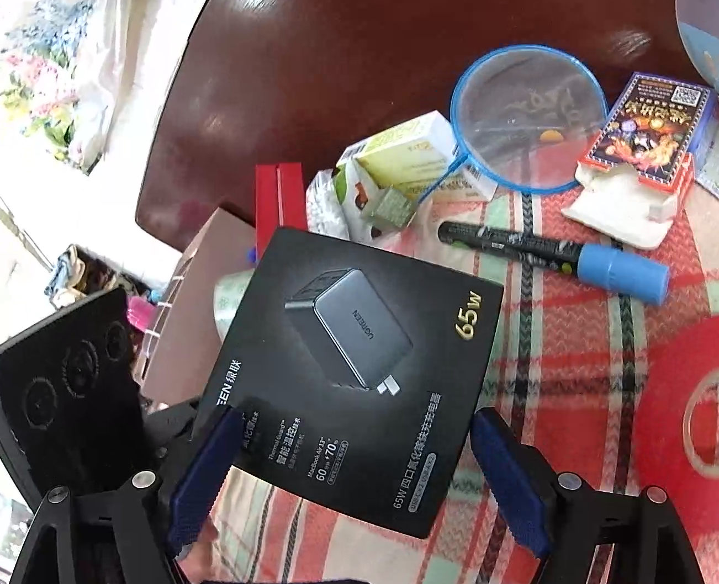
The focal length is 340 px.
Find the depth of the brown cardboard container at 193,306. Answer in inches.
14.9 inches or so.

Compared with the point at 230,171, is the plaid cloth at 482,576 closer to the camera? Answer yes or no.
yes

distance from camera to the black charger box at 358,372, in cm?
Roughly 10.4 centimeters from the viewpoint.

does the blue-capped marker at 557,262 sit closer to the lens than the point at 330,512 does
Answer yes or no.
yes

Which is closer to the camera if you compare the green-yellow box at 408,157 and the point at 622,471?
Should be the point at 622,471.

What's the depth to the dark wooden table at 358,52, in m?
Its depth is about 0.199 meters.

